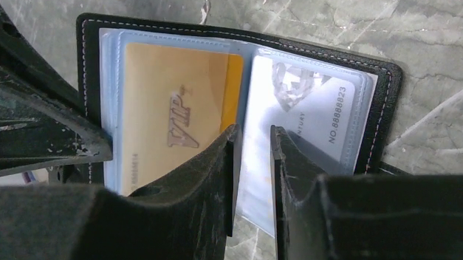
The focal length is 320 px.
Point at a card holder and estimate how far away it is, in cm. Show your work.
Pixel: (313, 89)
Edge pixels: (80, 93), (379, 158)
Span in the image = sqrt((379 - 80)^2 + (158 - 93)^2) = 306 px
Real span: about 14.4 cm
Depth = focal length * real span / span in the image = 320 * 14.4 / 306 = 15.1 cm
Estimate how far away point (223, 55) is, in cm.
15.5
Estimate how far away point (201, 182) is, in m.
0.08
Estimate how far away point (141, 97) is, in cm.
15.2
